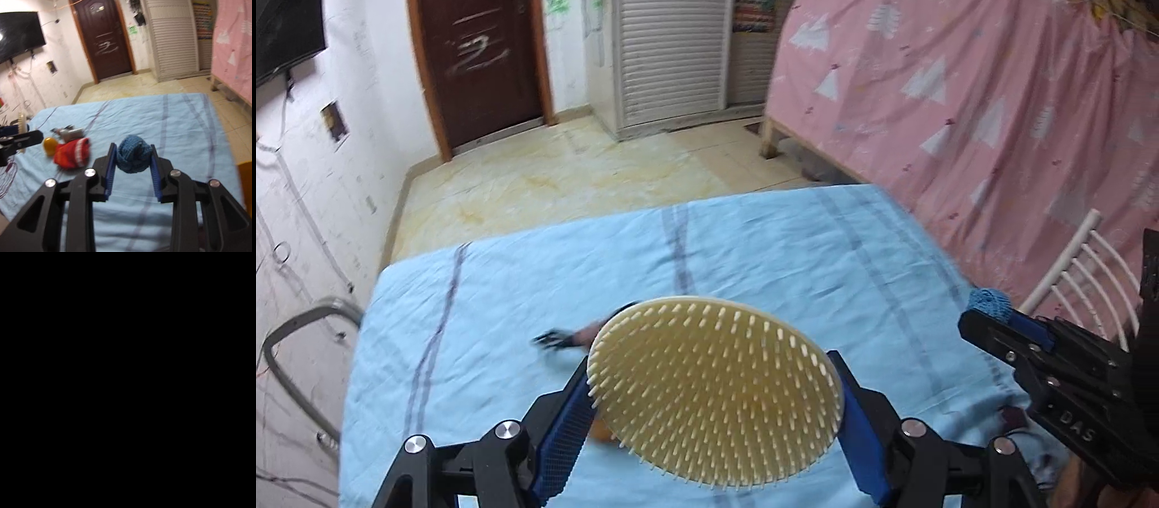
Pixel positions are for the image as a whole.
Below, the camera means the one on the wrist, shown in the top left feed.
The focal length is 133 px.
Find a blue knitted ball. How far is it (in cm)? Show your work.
Location: (133, 157)
Endpoints: (116, 153), (151, 156)
Apparent size = √((151 - 116)² + (156 - 153)²) = 35 px
True size ≈ 2.9 cm
Distance from the camera = focal length · true size / apparent size = 133 · 2.9 / 35 = 11.0 cm
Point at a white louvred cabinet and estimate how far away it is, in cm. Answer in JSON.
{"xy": [170, 31], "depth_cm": 156.9}
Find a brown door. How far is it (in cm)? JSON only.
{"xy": [104, 33], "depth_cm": 210.8}
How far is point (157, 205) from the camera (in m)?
0.135
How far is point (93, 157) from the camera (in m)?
0.219
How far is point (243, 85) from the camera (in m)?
0.933
